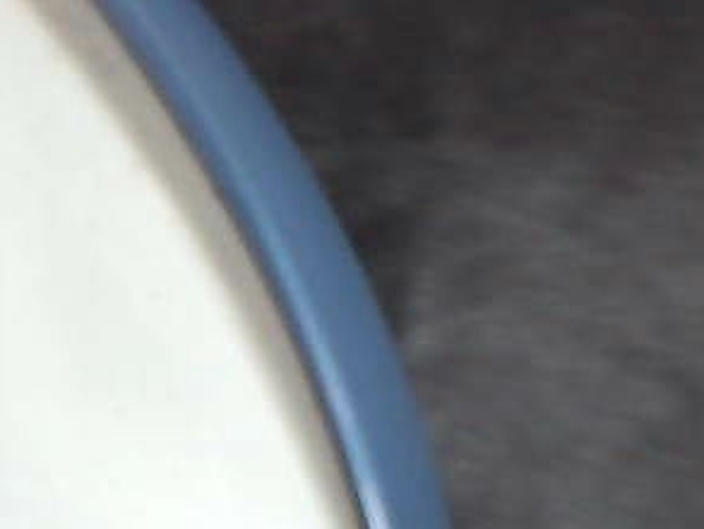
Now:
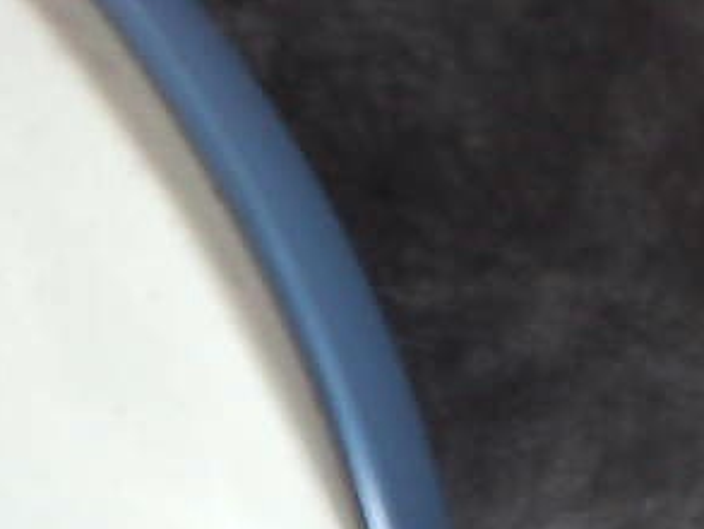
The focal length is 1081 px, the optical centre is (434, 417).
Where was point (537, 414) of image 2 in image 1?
[392, 248]
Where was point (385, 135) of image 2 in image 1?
[289, 35]
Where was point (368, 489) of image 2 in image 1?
moved
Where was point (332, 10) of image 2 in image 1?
out of view
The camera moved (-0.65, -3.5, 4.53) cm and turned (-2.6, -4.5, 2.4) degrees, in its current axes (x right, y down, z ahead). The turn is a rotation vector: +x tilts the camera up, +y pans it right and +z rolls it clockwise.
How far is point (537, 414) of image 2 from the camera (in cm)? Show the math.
In image 1: (392, 248)
Lens distortion: small
Corrected for the turn = (392, 248) rotated by (2.6, 4.5, -2.4) degrees = (469, 198)
Shift in y = 198 - 414 = -216 px
Pixels from centre = 198 - 417 = -219 px
Depth = (focal length · move down - pixels from centre · move ahead) / shift = (1081 · (-3.5) - (-219) · 4.53) / (-216) = (-3783.5 - (-992.07)) / (-216) = -2791.43 / (-216) = 12.9 cm
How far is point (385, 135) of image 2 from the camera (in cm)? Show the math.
In image 1: (289, 35)
Lens distortion: small
Corrected for the turn = (289, 35) rotated by (2.6, 4.5, -2.4) degrees = (356, -13)
Shift in y = -13 - 135 = -148 px
Pixels from centre = -13 - 417 = -430 px
Depth = (focal length · move down - pixels from centre · move ahead) / shift = (1081 · (-3.5) - (-430) · 4.53) / (-148) = (-3783.5 - (-1947.9)) / (-148) = -1835.6 / (-148) = 12.4 cm
